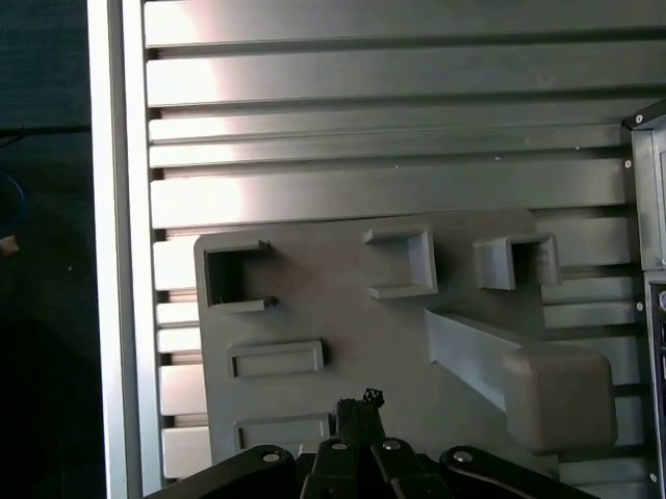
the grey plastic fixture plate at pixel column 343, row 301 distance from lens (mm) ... 258
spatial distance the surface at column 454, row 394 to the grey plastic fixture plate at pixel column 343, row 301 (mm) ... 91
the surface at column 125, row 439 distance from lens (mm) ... 259
